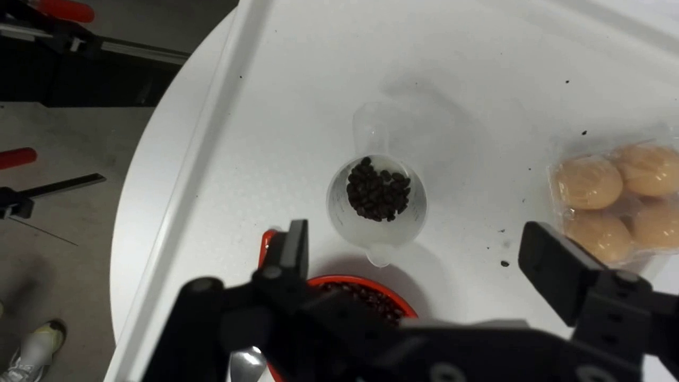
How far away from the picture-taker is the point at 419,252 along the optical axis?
419 mm

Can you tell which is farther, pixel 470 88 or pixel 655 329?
pixel 470 88

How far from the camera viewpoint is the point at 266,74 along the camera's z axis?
395 millimetres

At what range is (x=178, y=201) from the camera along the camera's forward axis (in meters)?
0.411

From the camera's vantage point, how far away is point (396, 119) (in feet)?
1.282

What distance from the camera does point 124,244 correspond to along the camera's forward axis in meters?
0.462

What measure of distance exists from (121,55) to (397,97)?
0.492 metres

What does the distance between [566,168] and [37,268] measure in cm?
166.2

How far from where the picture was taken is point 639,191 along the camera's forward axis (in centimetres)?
32.1

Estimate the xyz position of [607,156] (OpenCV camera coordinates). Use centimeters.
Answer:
(23.9, -3.1, 34.6)

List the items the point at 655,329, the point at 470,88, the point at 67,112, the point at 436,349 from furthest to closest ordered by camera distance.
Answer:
the point at 67,112, the point at 470,88, the point at 655,329, the point at 436,349

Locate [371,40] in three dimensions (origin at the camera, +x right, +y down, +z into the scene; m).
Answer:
(0.031, -0.146, 0.377)

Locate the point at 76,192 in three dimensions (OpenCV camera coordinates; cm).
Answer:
(-87.6, 0.6, 130.1)

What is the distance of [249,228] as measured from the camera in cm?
43.5

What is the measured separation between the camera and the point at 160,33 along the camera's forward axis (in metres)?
1.118

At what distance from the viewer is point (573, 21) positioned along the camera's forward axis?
0.353 metres

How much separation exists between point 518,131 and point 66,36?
1.419 ft

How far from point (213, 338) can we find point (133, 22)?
4.203 ft

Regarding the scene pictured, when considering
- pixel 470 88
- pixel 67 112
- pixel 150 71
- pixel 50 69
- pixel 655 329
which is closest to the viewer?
pixel 655 329

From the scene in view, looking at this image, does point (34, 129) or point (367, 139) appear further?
point (34, 129)

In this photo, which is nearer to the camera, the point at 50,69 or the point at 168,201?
the point at 168,201

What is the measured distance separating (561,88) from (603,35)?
2.18 inches

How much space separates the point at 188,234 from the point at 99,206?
3.512ft
